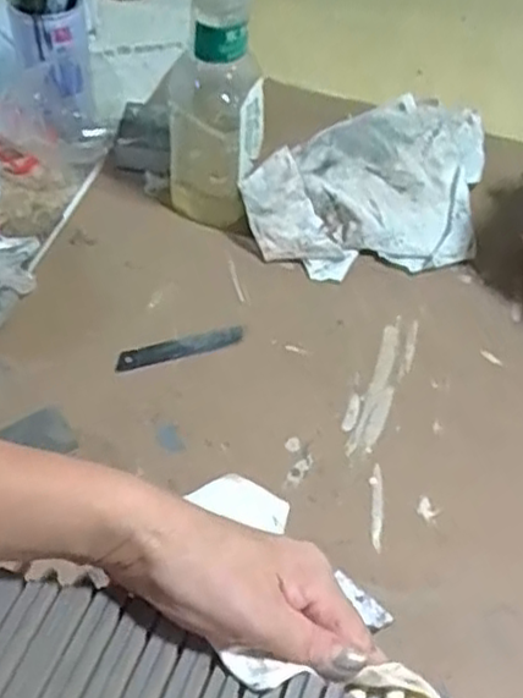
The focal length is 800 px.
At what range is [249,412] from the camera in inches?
21.76

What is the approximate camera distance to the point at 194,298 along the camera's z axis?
62.2 cm

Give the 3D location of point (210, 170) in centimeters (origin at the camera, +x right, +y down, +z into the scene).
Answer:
(-3.9, -13.8, 62.0)

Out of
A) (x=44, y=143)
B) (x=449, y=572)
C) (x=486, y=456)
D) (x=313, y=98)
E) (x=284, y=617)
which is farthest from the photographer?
(x=313, y=98)

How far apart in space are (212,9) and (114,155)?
197mm

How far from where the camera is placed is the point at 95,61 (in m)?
0.825

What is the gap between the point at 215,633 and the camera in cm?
32.7

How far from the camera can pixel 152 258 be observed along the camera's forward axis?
2.067 feet

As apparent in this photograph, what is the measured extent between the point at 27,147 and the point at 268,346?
306mm

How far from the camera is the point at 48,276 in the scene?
61.1 cm

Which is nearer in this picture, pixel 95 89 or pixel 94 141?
pixel 94 141

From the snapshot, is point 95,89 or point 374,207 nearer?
point 374,207

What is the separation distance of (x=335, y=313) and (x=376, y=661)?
31.2 centimetres

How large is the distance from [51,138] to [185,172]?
0.134m

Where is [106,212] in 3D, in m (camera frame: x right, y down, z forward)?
(-0.129, -0.114, 0.666)

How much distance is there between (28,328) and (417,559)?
12.45 inches

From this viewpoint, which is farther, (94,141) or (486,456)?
(94,141)

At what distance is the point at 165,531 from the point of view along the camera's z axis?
0.327m

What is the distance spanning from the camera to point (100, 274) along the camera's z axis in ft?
2.024

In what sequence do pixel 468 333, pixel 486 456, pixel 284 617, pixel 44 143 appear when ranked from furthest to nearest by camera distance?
1. pixel 44 143
2. pixel 468 333
3. pixel 486 456
4. pixel 284 617

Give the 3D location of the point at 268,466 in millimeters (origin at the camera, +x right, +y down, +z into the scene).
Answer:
(4, 78, 529)

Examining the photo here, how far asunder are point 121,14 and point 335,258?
42.5cm

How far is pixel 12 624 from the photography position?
0.340 meters
